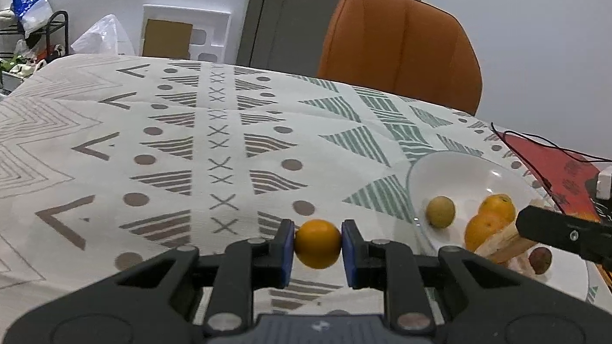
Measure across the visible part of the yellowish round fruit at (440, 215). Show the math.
Actual size ≈ 2.8 cm
Opposite edges: (440, 195), (440, 229)
Apparent size = 229 - 195 = 34 px
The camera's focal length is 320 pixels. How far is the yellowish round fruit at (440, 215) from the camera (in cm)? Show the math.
Distance from the camera = focal length · actual size / apparent size = 320 · 2.8 / 34 = 26.4 cm
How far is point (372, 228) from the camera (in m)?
0.24
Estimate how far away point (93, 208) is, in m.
0.17
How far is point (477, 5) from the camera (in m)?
1.16
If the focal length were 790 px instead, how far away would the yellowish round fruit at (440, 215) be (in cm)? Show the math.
Distance from the camera = focal length · actual size / apparent size = 790 · 2.8 / 34 = 65.1 cm
